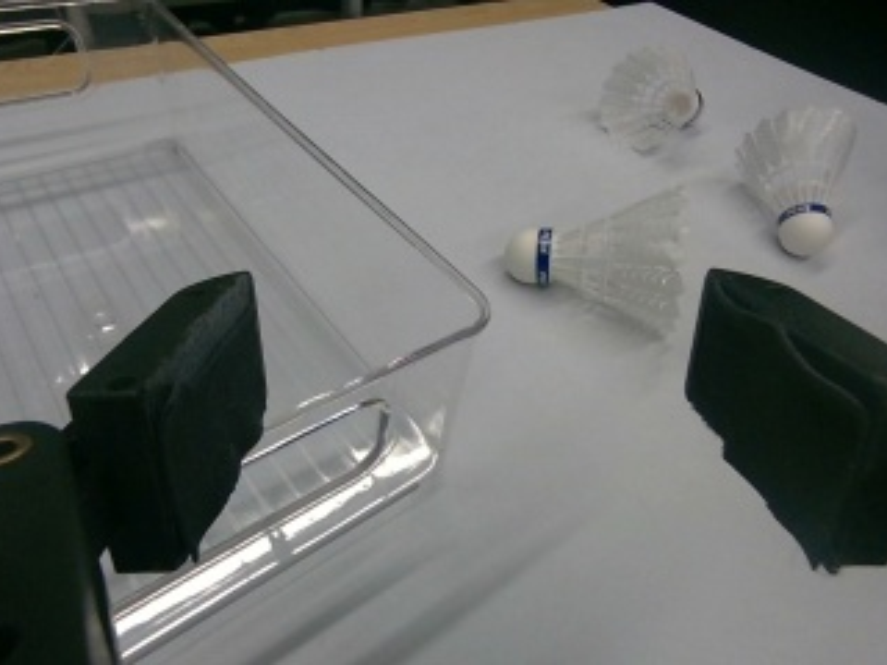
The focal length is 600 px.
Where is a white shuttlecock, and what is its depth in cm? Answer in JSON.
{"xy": [791, 156], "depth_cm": 34.2}
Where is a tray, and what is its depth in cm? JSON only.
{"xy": [81, 175], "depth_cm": 30.8}
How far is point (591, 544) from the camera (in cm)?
20.1
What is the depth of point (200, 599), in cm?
17.2
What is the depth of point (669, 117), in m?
0.410
